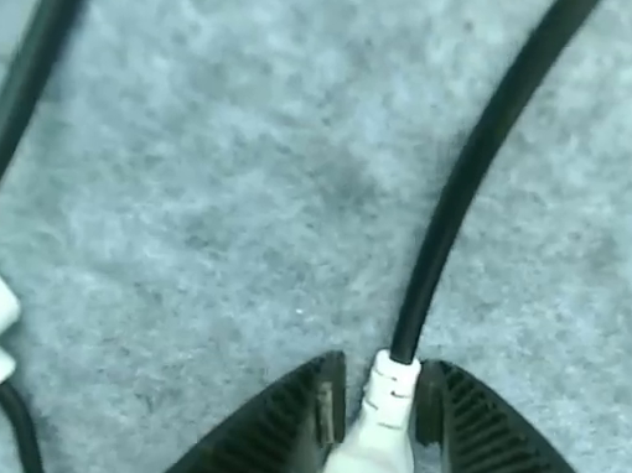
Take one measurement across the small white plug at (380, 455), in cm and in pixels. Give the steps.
Real size: about 1.7 cm
Edges: (329, 454), (412, 457)
Apparent size = sqrt((412 - 329)^2 + (457 - 454)^2) = 83 px
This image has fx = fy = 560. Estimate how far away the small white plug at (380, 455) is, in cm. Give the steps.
Distance = focal length * real size / apparent size = 560 * 1.7 / 83 = 11.5 cm
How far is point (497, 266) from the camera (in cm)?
10.6
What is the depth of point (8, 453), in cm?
12.4
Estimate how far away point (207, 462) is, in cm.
9.0
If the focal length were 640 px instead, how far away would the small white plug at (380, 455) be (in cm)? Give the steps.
Distance = focal length * real size / apparent size = 640 * 1.7 / 83 = 13.1 cm
